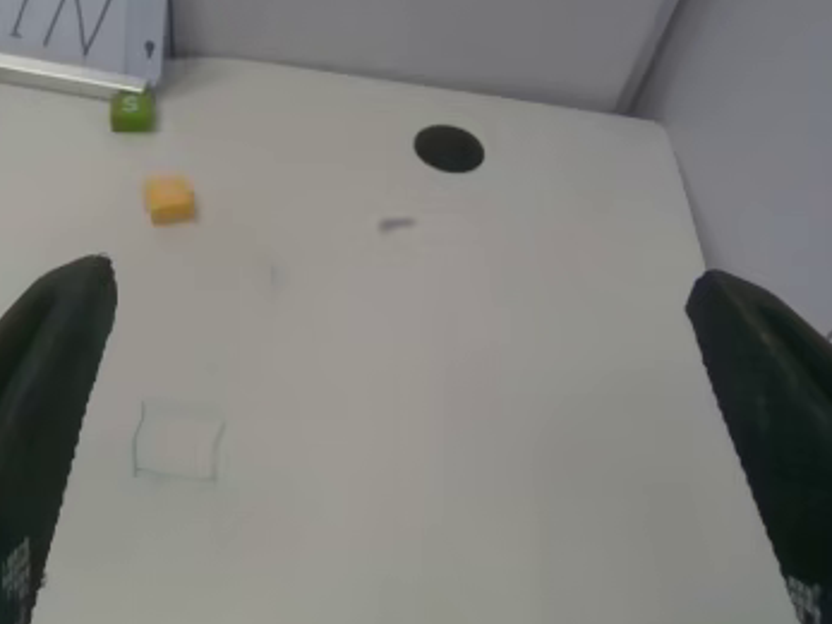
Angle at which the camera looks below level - 50 degrees
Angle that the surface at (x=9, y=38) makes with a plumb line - 30 degrees
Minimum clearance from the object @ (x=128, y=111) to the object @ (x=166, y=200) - 0.067 m
